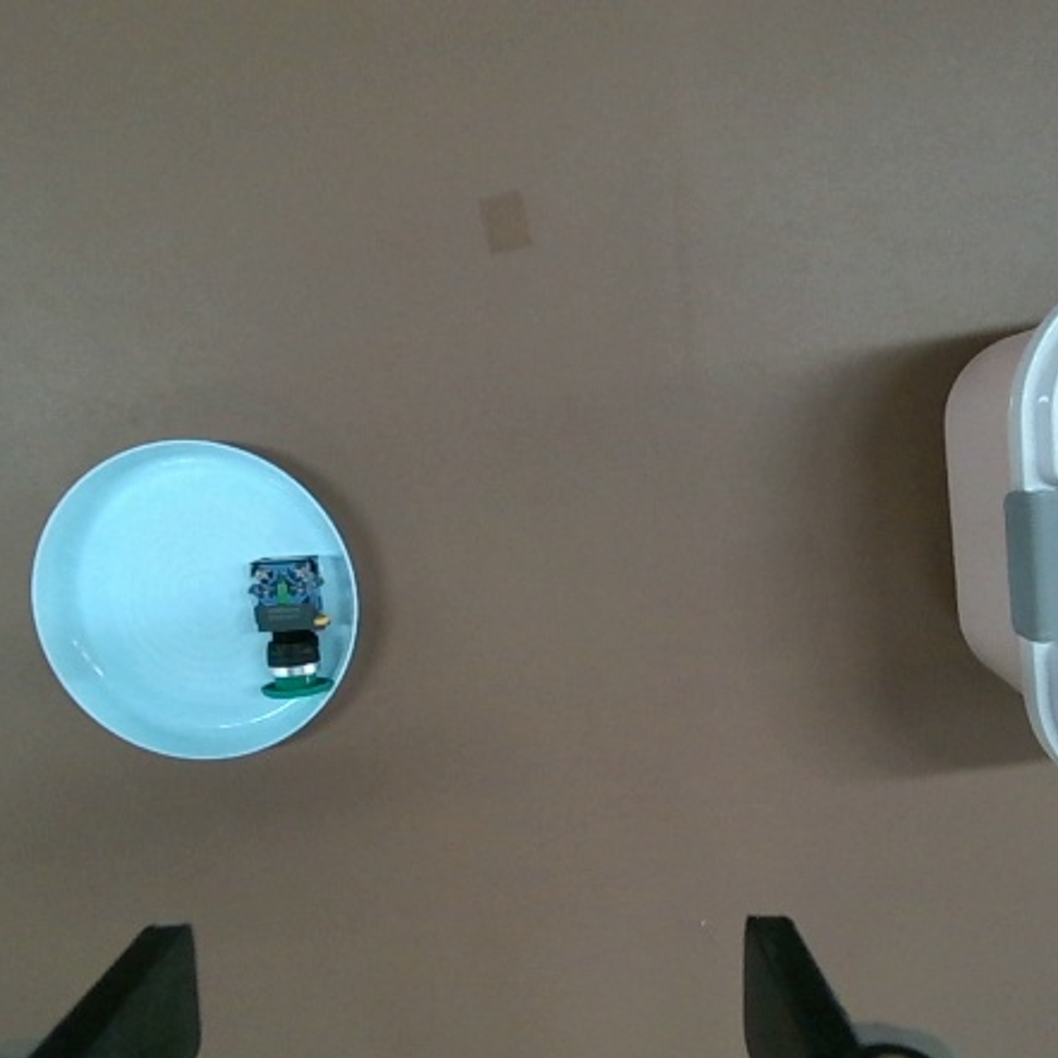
The light blue plate at 151,640 has a width of 7.3 inches.
From the viewpoint of this photo, the light blue plate at 151,640 is 21.4 inches away.
